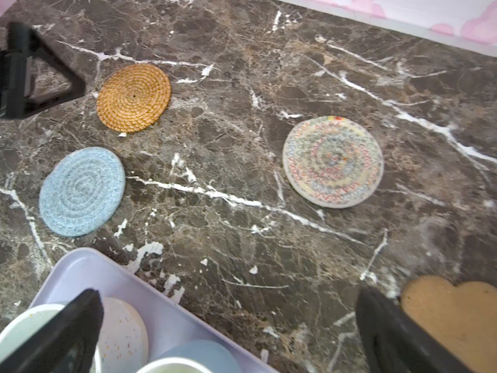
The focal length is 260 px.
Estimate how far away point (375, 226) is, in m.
0.270
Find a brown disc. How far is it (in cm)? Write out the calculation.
Position in the image: (134, 95)
Edge pixels: (106, 125), (161, 70)
Span in the image = √((161 − 106)² + (125 − 70)²) = 78 px
Physical span ≈ 10.5 cm
Depth = focal length × physical span ÷ span in the image = 260 × 10.5 ÷ 78 = 35.0 cm
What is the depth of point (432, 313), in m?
0.231
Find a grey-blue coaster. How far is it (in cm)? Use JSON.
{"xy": [84, 185], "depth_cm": 32.6}
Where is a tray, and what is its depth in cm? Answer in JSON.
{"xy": [84, 270], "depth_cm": 28.8}
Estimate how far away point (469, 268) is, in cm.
24.6
